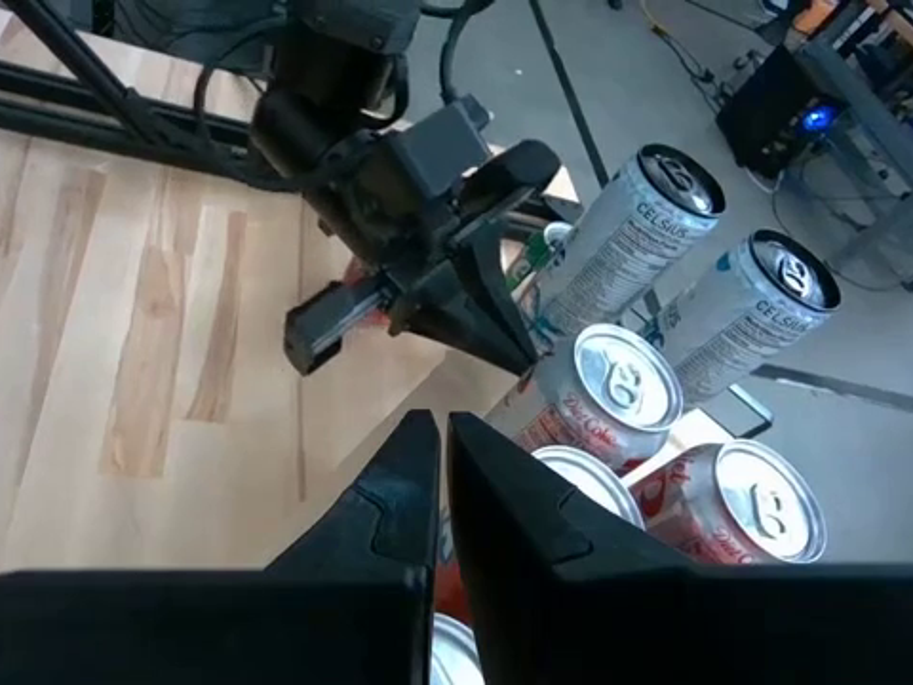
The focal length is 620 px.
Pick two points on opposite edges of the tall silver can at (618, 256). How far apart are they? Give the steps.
Actual size ≈ 5.2 cm
Edges: (582, 218), (648, 287)
Size in pixels = sqrt((648 - 582)^2 + (287 - 218)^2) = 95 px
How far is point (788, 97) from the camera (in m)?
2.909
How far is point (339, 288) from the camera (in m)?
0.300
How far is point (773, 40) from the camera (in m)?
4.118
